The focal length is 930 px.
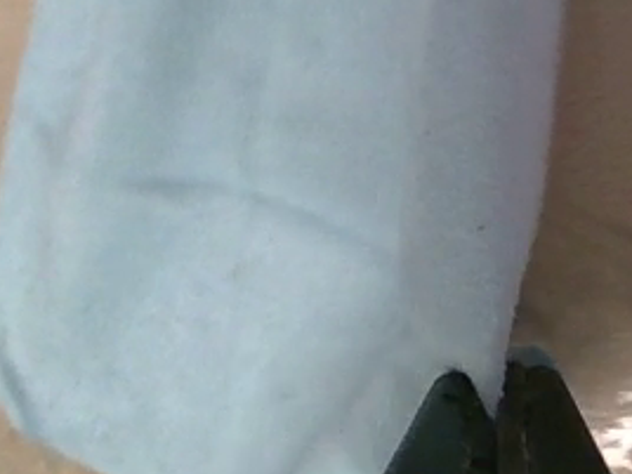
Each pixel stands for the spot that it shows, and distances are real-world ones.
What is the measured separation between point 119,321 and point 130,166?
0.092 ft

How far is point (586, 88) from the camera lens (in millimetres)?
114

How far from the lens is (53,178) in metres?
0.165

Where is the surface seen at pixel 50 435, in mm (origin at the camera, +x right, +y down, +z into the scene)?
(-47, 35, 185)

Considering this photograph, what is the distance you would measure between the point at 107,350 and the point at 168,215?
2.9 centimetres

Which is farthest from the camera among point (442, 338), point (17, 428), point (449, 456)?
point (17, 428)

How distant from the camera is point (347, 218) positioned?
13.7 cm

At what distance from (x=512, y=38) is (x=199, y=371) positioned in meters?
0.078

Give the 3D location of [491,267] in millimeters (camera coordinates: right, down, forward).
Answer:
(24, 4, 128)

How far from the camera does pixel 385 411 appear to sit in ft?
0.473

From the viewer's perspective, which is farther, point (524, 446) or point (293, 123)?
point (293, 123)

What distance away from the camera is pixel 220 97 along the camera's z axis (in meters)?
0.143

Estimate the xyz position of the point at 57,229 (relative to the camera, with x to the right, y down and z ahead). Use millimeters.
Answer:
(-43, -2, 168)

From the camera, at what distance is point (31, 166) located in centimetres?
16.8

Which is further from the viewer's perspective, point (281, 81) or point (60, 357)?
point (60, 357)

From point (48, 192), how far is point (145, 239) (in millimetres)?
21

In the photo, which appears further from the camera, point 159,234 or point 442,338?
point 159,234

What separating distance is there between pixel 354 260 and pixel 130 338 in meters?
0.047

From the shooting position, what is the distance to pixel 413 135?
0.419 feet

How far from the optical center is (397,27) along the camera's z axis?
12.4 cm

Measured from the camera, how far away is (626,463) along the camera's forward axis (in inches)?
5.03

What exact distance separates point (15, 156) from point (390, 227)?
7.2cm

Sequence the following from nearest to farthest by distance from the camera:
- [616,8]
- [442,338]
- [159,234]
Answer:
[616,8], [442,338], [159,234]
